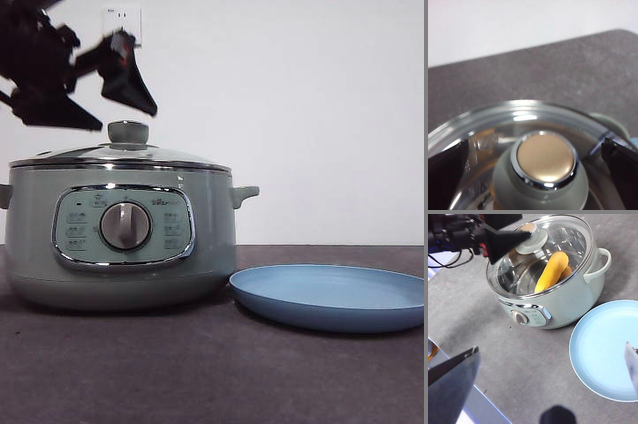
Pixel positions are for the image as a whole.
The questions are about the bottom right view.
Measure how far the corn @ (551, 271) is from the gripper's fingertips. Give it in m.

0.361 m

